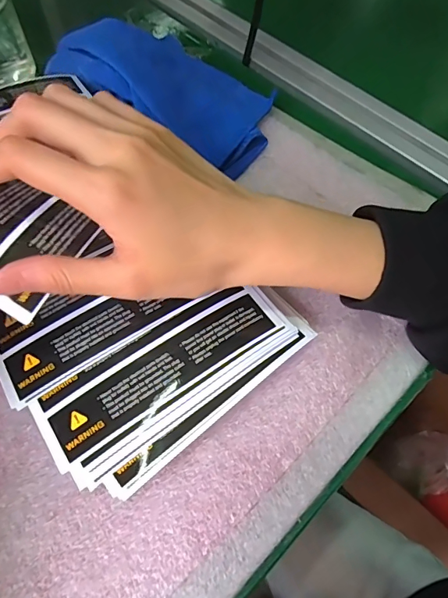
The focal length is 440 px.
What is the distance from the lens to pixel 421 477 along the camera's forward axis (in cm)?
78.8

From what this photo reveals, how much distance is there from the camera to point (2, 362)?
223 mm

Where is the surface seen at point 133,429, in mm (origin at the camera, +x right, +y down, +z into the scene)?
(-43, 63, 209)

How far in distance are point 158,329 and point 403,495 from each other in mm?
710

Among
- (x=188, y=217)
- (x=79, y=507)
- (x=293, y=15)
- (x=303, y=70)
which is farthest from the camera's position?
(x=293, y=15)

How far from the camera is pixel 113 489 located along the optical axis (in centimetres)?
20.1

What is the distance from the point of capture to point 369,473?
0.78m

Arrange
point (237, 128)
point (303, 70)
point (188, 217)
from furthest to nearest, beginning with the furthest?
point (303, 70) > point (237, 128) > point (188, 217)

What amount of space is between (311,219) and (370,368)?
3.88 inches

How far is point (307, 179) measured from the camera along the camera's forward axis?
1.067 feet

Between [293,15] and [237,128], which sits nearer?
[237,128]

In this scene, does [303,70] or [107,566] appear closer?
[107,566]

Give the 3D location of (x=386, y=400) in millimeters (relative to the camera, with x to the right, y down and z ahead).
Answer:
(95, 60, 256)

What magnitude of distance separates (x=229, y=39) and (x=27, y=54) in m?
0.19

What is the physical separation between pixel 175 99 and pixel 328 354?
21.6 cm

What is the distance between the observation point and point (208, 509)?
21.3cm

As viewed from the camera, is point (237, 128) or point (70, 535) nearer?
point (70, 535)

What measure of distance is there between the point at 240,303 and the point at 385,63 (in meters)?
0.99

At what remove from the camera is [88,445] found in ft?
0.67

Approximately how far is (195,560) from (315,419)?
0.09 meters

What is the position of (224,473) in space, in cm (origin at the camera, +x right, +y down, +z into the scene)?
(0.0, 8.8, 22.0)

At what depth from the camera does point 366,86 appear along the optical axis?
1040 mm

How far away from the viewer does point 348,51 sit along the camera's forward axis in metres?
1.00
